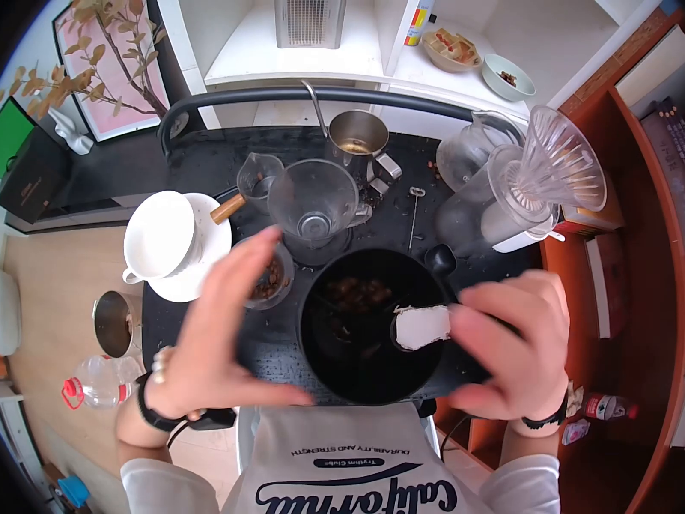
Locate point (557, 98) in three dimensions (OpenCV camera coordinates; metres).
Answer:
(0.421, -0.321, 0.322)

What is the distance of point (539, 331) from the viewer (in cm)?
8.7

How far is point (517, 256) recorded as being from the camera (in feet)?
1.252

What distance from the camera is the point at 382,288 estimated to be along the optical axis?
191 millimetres

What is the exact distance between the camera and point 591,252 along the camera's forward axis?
45.0 centimetres

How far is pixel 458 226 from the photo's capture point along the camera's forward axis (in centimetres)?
34.2

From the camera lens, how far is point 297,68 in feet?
1.250

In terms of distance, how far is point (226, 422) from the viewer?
0.196 metres

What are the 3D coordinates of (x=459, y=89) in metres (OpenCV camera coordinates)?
(0.224, -0.335, 0.407)

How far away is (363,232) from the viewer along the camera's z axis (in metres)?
0.339

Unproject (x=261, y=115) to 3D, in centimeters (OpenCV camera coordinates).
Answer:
(-28.1, -47.1, 76.4)

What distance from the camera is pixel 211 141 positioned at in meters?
0.357
